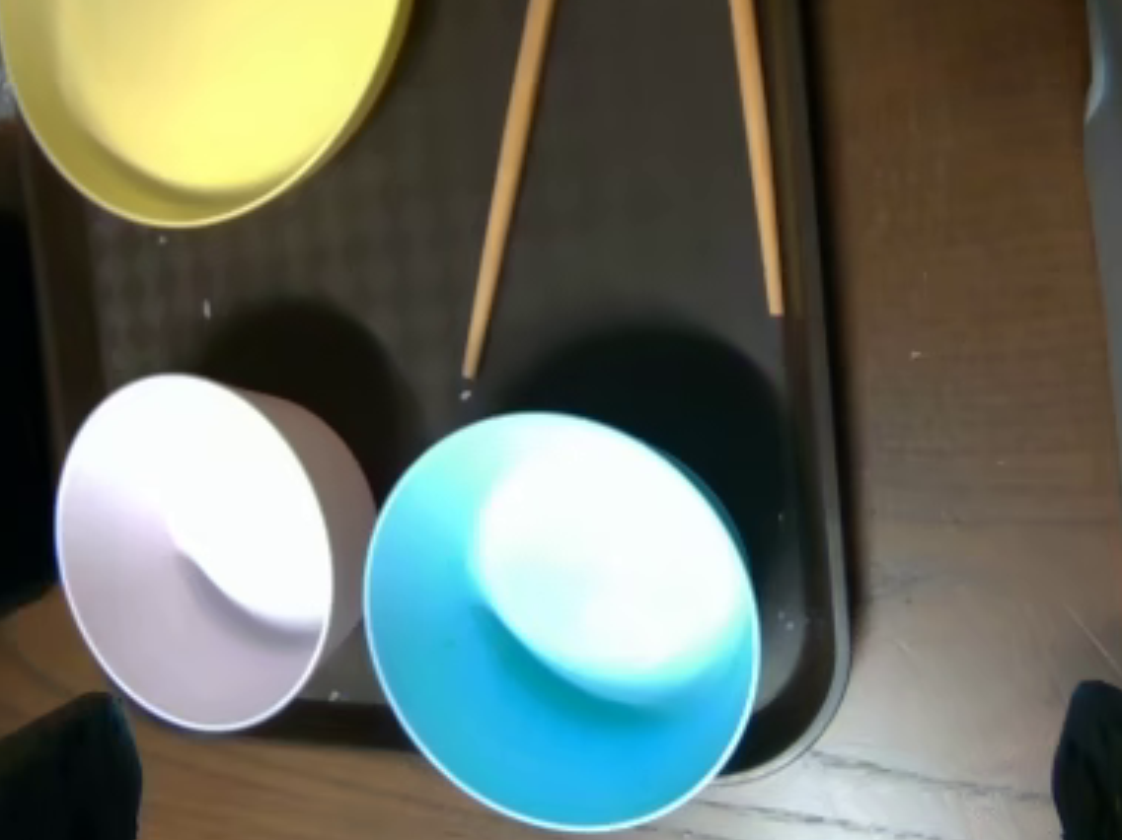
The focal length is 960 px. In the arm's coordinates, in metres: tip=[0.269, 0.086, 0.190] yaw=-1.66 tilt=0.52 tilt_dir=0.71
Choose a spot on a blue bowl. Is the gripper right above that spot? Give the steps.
Blue bowl: at (558, 587)
Where the gripper would land: (838, 498)
Offset right in the image ≈ -0.087 m
Offset up in the image ≈ -0.035 m
Image right, in the arm's axes = (cos(yaw), sin(yaw)) = (cos(-1.66), sin(-1.66)) = (-0.089, -0.996)
Image up, in the arm's axes = (-sin(yaw), cos(yaw)) = (0.996, -0.089)
Move = offset right × image right + offset up × image up = -0.087 × (-0.089, -0.996) + (-0.035) × (0.996, -0.089) = (-0.027, 0.090) m
New position = tip + move = (0.269, 0.086) + (-0.027, 0.090) = (0.242, 0.176) m
Distance to move = √((-0.027)² + 0.090²) = 0.094 m
Lined up (within 0.02 m)? 0.094 ≥ 0.02, so no
